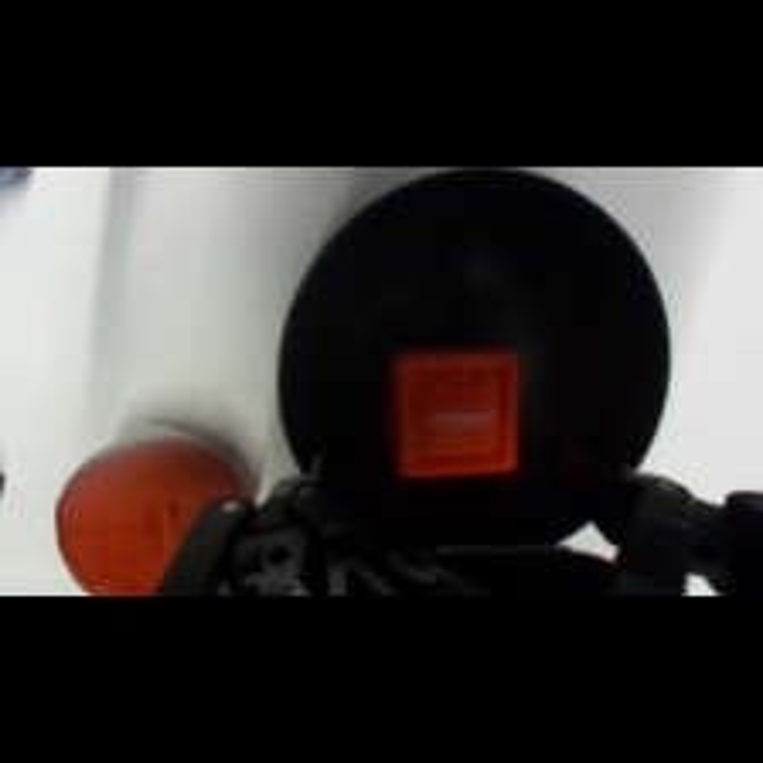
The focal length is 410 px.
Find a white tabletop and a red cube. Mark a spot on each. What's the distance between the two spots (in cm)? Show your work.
White tabletop: pixel (172, 291), depth ≈ 21.6 cm
Red cube: pixel (451, 417), depth ≈ 17.8 cm
Offset across the image ≈ 15.4 cm
Depth offset = 21.6 − 17.8 = 3.8 cm
Distance = √(offset across the image² + depth offset²) = √(15.4² + 3.8²) = 15.9 cm
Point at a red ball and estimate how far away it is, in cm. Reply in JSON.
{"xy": [137, 512], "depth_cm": 16.6}
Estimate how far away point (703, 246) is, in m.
0.247
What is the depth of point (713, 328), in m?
0.254
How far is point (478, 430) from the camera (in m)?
0.180
